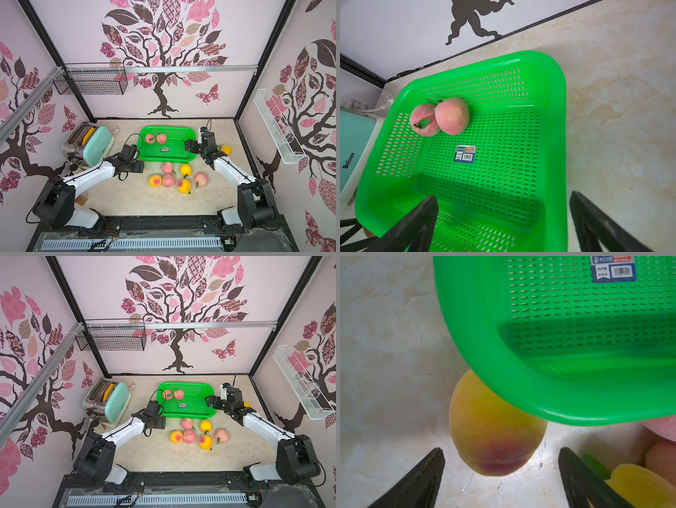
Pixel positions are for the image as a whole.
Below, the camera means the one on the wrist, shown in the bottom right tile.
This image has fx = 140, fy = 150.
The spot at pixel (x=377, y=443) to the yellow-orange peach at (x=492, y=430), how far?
The spot at pixel (x=377, y=443) and the yellow-orange peach at (x=492, y=430) are 0.136 m apart.
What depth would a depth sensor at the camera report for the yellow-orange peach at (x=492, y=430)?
The photo places the yellow-orange peach at (x=492, y=430) at a depth of 0.079 m.
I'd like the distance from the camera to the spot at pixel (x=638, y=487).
Looking through the camera, the spot at pixel (x=638, y=487) is about 0.125 m away.
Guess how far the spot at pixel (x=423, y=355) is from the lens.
Measured from the camera, the spot at pixel (x=423, y=355) is 0.139 m away.
